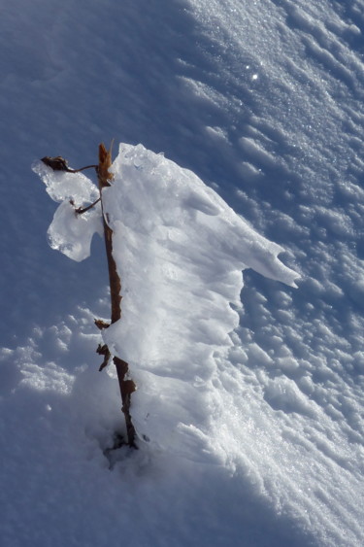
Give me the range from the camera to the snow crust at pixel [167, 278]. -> 642 mm
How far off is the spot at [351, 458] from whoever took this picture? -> 834 mm
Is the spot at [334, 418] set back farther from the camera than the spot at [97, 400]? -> Yes
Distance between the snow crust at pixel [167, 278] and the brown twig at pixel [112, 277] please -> 42 mm
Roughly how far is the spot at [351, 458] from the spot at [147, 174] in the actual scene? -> 351 mm
